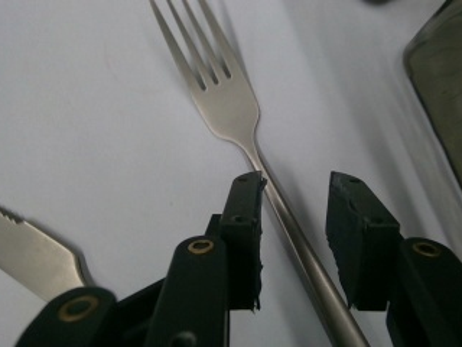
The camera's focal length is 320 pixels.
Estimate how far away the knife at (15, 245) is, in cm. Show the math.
True size ≈ 2.0 cm
Edge pixels: (0, 267), (31, 224)
Size in pixels = √((31 - 0)² + (267 - 224)²) = 53 px
Depth = focal length · true size / size in pixels = 320 · 2.0 / 53 = 12.1 cm
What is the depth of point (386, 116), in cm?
13.0
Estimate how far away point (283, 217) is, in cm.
12.5
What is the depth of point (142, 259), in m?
0.12
